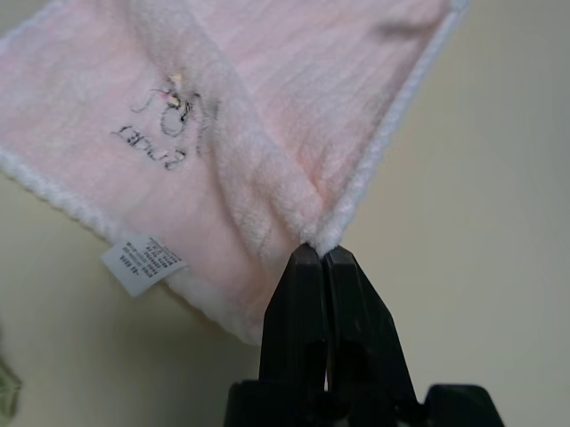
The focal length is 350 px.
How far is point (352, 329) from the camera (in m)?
0.082
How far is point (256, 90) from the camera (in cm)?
19.5
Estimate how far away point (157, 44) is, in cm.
19.3
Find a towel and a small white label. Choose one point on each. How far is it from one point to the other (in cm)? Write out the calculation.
Towel: pixel (218, 128), depth ~ 17.6 cm
Small white label: pixel (139, 261), depth ~ 15.7 cm
Difference in the image plane ~ 7.2 cm
Depth difference = 17.6 - 15.7 = 1.9 cm
Distance = sqrt(difference in the image plane**2 + depth difference**2) = sqrt(7.2**2 + 1.9**2) = 7.4 cm
